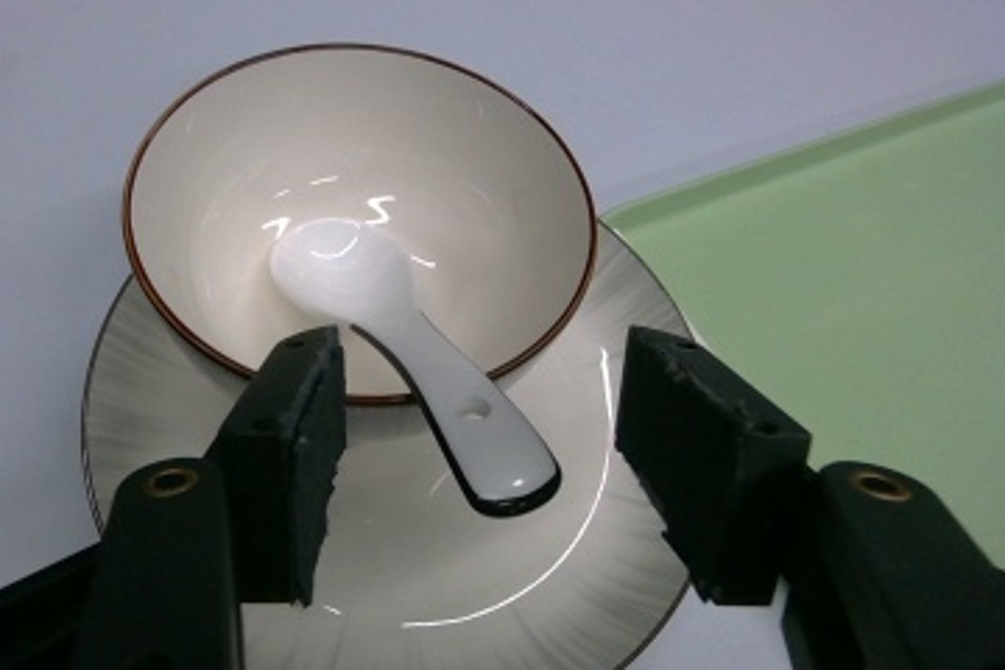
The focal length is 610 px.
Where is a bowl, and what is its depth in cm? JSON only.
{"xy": [353, 132], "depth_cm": 18.7}
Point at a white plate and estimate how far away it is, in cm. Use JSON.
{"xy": [453, 590], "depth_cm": 17.1}
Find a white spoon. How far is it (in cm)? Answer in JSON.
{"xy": [341, 272], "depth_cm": 19.7}
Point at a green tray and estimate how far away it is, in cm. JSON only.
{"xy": [836, 258], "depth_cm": 27.0}
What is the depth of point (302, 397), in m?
0.078
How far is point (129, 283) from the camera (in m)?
0.173
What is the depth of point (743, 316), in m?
0.245
